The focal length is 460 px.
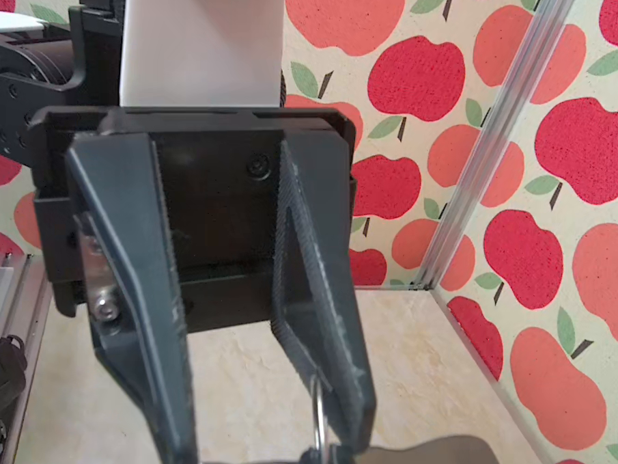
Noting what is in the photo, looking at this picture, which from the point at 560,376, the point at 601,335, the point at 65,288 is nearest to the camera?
the point at 65,288

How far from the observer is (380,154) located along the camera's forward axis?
2.751 feet

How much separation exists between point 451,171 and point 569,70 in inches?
10.24

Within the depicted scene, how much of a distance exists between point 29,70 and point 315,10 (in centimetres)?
52.5

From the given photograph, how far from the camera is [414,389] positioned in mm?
754

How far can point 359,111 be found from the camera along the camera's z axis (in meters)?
0.776

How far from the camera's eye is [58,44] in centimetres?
24.9

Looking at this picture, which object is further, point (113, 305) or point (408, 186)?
point (408, 186)

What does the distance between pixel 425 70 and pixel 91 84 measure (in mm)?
659

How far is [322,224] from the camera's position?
117mm

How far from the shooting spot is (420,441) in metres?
0.678

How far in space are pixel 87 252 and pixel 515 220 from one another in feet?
2.720

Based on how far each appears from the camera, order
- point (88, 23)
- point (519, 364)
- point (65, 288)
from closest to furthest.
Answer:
point (65, 288)
point (88, 23)
point (519, 364)

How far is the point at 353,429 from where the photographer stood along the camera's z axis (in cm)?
9.5

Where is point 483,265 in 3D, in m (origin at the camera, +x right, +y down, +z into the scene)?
(0.345, 0.059, 0.897)

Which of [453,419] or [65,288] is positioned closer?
[65,288]

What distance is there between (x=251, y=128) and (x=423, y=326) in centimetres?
80.7

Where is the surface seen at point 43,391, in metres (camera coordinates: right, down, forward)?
(-0.330, 0.184, 0.592)

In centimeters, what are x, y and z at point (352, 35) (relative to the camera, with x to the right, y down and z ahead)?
(6.9, -28.6, 69.9)

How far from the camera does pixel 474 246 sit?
0.925 m

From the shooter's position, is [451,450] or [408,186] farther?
[408,186]

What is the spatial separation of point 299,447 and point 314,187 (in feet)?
1.867

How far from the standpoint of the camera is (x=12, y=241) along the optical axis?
29.34 inches
